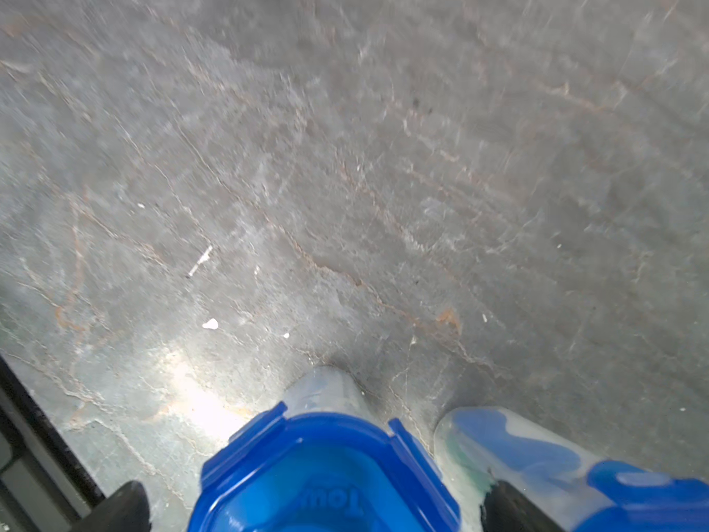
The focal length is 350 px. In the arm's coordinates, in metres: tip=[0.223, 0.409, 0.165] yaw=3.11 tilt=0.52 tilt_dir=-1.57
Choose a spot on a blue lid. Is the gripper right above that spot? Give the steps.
Blue lid: pixel (323, 526)
Where the gripper would land: (321, 476)
Offset right in the picture ≈ 0.001 m
Offset up in the picture ≈ -0.013 m
Picture right, in the arm's axes = (cos(yaw), sin(yaw)) = (cos(3.11), sin(3.11)) = (-1.000, 0.032)
Picture up, in the arm's axes = (-sin(yaw), cos(yaw)) = (-0.032, -1.000)
Move = offset right × picture right + offset up × picture up = 0.001 × (-1.000, 0.032) + (-0.013) × (-0.032, -1.000) = (-0.001, 0.013) m
Goal = tip + move = (0.223, 0.409) + (-0.001, 0.013) = (0.222, 0.422) m
Length of the move = √((-0.001)² + 0.013²) = 0.013 m
Lined up (within 0.02 m)? 0.013 < 0.02, so yes
